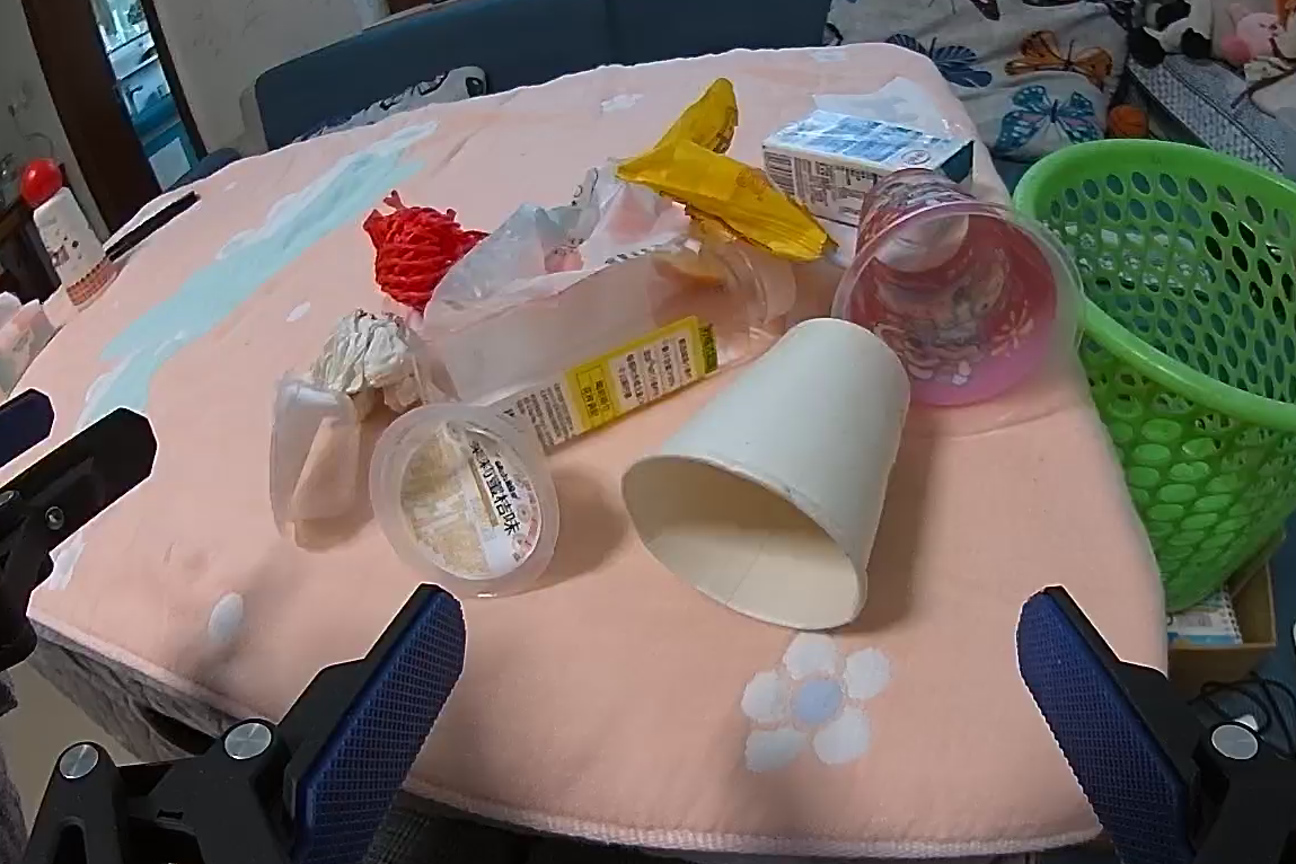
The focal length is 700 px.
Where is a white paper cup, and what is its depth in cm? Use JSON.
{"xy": [779, 483], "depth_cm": 16.7}
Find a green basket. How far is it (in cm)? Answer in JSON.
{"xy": [1232, 345], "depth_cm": 43.8}
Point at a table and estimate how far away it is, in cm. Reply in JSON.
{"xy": [620, 731], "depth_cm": 18.5}
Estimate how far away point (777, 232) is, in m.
0.26
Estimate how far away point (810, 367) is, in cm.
20.7
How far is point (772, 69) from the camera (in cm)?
61.6
